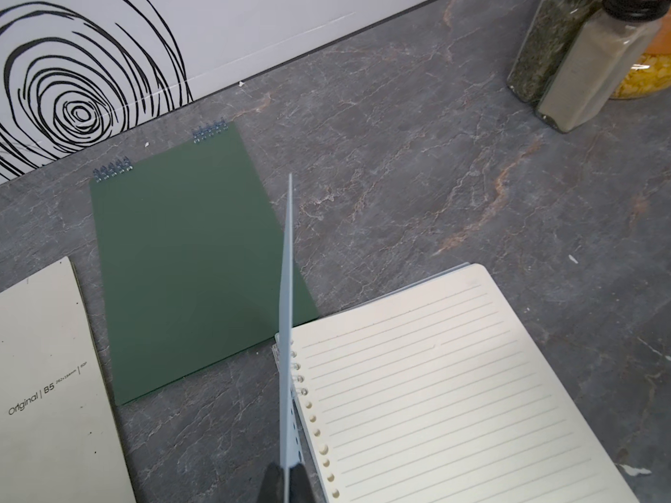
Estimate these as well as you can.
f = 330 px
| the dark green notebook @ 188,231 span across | 0.186 metres. |
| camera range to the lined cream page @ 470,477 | 0.223 metres. |
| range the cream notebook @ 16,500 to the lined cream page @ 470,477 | 0.337 metres. |
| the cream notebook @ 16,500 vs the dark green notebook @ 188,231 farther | The dark green notebook. |
